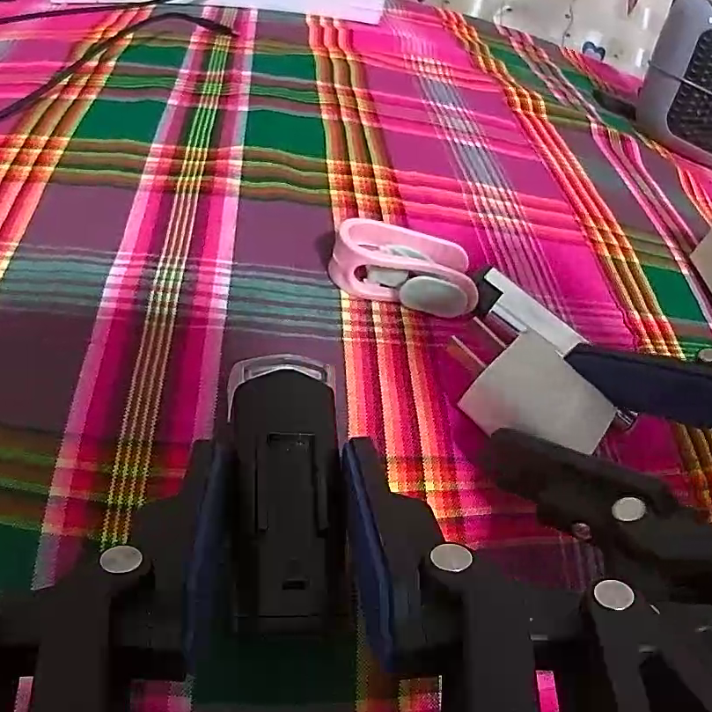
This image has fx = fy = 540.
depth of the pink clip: 16.9 centimetres
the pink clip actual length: 4.8 centimetres
